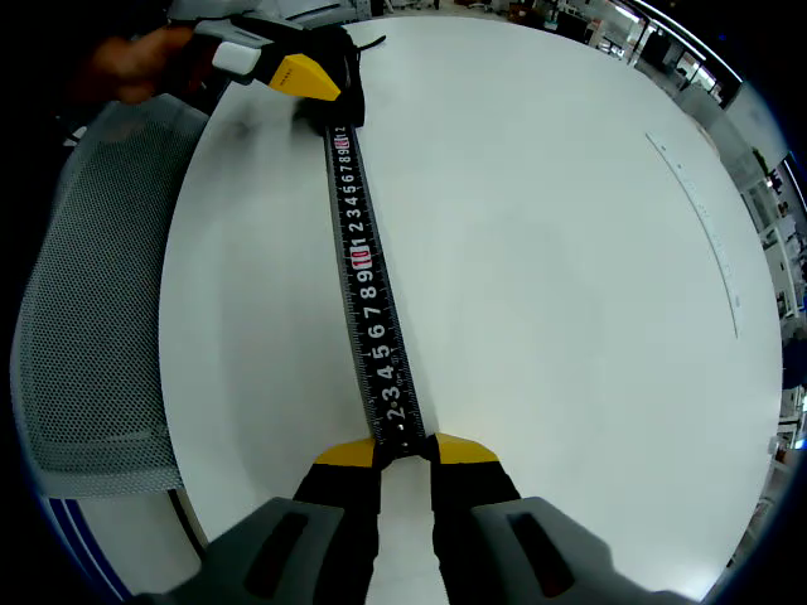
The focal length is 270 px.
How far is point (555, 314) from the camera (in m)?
0.139
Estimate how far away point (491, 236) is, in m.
0.150
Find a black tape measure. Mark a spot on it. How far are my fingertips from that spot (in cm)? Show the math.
Where the fingertips would meet: pixel (415, 433), depth: about 12.5 cm
Black tape measure: pixel (376, 339), depth: about 12.3 cm
Forward = object depth - fingertip depth = 12.3 - 12.5 = -0.2 cm
Right of the fingertips: about -1.8 cm
Down from the fingertips: about -4.9 cm
Total distance = sqrt(forward^2 + right^2 + down^2) = sqrt((-0.2)^2 + (-1.8)^2 + (-4.9)^2) = 5.2 cm
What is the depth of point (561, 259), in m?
0.147
